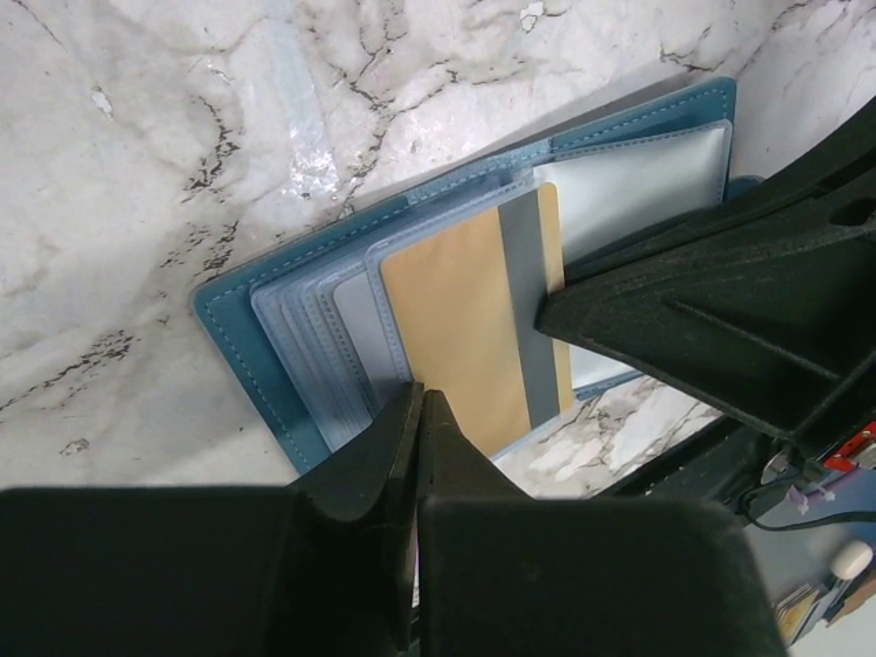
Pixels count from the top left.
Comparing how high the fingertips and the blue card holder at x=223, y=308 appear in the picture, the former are lower.
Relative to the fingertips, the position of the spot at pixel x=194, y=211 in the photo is higher.
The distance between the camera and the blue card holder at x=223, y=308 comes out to 5.0 in.
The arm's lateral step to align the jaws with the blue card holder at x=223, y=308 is 1.8 in to the left.
